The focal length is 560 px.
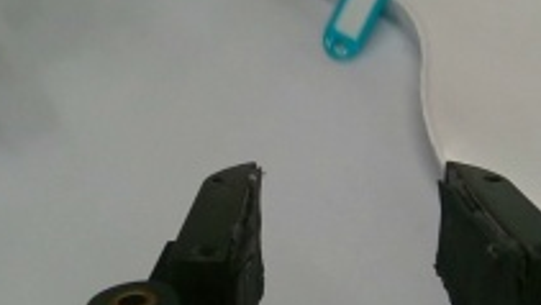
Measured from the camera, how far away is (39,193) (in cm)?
30.3

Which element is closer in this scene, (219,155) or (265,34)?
(219,155)

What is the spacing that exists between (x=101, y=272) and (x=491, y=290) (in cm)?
22.1

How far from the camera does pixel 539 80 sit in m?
0.21

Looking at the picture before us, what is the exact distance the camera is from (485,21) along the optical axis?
233 millimetres

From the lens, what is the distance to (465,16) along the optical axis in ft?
0.78

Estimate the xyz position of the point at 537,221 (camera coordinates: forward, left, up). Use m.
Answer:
(0.078, -0.039, -0.010)

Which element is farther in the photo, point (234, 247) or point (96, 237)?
point (96, 237)

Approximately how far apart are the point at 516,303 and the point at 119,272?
0.22m

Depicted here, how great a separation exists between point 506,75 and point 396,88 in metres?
0.05

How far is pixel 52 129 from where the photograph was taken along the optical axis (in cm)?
32.1

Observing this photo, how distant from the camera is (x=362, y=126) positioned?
24.4 cm

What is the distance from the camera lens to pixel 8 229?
300 millimetres

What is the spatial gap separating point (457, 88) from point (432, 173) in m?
0.04

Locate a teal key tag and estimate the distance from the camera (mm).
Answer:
(357, 8), 259 mm

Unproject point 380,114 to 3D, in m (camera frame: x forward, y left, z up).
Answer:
(0.242, -0.049, 0.017)

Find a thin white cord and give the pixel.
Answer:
[426,88]

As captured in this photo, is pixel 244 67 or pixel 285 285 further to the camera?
pixel 244 67

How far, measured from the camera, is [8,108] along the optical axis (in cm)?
34.2
